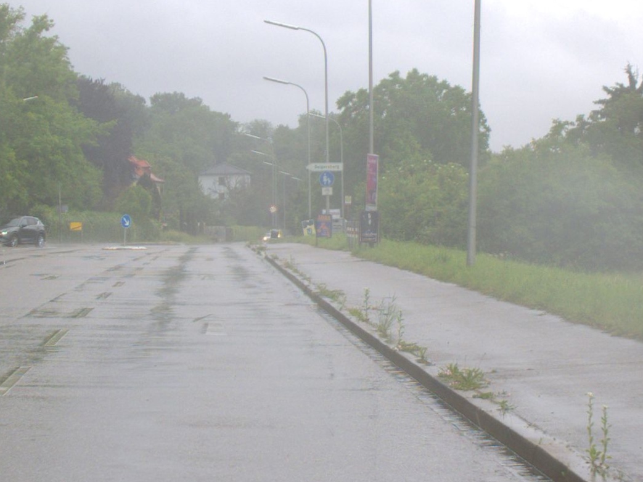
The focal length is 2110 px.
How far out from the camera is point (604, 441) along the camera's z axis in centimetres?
1271

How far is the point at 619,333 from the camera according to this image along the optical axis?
21727mm

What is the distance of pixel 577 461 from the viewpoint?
11856 mm

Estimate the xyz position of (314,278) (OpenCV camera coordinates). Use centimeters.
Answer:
(-15, 75, 4260)

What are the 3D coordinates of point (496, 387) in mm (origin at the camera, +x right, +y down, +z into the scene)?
(1327, 1107, 16163)

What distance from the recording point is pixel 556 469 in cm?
1204

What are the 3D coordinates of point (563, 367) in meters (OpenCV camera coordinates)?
(2.04, 1.06, 17.95)

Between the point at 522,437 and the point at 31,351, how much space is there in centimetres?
865

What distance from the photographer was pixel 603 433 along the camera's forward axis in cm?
1292

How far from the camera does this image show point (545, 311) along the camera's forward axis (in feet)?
84.4

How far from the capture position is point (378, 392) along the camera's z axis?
56.2ft

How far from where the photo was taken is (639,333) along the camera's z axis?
2120 centimetres

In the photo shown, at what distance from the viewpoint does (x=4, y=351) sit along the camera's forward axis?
20847mm
